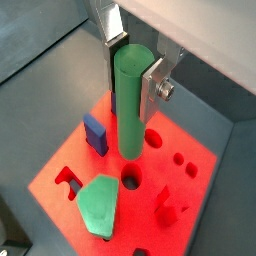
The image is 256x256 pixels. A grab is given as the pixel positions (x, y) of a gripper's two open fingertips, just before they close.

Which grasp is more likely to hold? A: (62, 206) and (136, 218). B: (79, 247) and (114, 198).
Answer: A

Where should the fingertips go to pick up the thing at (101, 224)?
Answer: [[75, 227], [128, 188]]

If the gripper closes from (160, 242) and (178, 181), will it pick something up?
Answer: Yes

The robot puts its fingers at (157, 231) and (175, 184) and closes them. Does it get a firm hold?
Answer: Yes

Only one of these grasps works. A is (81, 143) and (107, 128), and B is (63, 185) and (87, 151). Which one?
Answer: A

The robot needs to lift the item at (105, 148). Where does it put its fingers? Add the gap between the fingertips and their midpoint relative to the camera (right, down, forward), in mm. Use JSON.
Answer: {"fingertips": [[77, 150], [116, 131]], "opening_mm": 68, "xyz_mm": [-45, 16, 260]}

